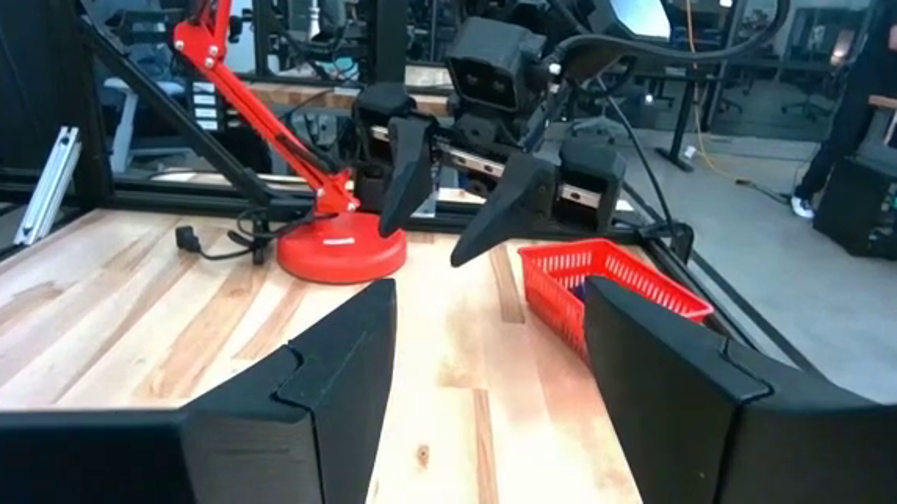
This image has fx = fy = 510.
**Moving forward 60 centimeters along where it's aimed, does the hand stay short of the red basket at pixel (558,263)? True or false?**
false

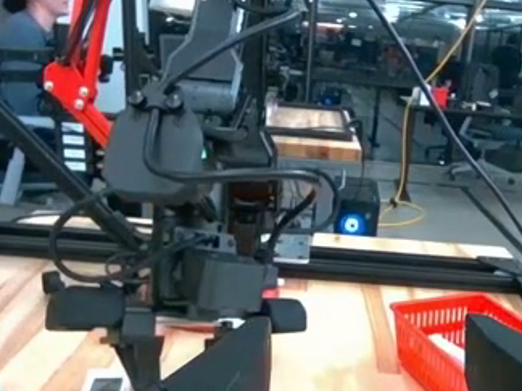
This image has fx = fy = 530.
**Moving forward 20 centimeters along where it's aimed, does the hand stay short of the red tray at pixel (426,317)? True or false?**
true

